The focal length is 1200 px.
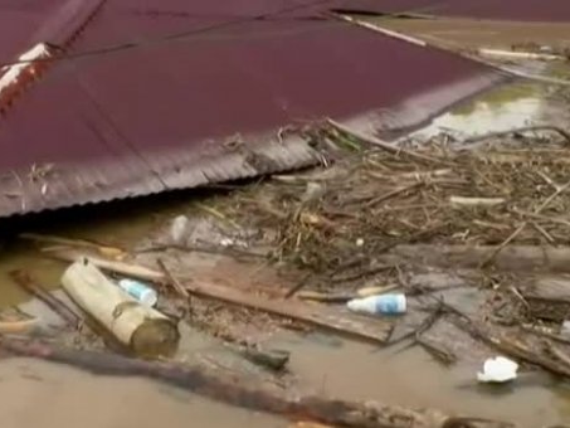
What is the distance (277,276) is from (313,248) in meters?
0.28

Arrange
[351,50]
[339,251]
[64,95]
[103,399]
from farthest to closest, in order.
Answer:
[351,50], [64,95], [339,251], [103,399]

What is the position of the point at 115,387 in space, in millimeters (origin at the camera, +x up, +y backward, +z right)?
(-716, -4939, -702)

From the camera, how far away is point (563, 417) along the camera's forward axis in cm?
470

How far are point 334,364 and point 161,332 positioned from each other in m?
0.77

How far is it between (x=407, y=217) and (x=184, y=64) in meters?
2.36

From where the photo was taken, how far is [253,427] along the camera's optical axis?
458 cm

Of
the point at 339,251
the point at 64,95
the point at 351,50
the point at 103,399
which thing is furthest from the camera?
the point at 351,50

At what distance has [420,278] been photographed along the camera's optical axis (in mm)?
5836

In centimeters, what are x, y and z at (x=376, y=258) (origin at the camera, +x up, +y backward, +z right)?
(-22, -600, 46)

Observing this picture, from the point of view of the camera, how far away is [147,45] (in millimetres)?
8252

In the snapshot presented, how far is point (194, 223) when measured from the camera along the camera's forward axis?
21.9 ft

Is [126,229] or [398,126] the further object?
[398,126]

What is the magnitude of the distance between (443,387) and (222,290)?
51.1 inches

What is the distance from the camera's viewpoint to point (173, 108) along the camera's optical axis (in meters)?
7.48

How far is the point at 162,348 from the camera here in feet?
17.3

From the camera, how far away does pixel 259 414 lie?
4632 mm

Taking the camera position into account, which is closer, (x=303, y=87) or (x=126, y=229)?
(x=126, y=229)

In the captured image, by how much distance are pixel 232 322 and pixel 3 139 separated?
2.06 metres

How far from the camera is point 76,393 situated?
4.95m

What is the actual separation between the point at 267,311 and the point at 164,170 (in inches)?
64.4

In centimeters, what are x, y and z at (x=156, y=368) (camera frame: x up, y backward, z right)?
(-64, -496, -53)

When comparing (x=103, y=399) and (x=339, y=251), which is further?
(x=339, y=251)
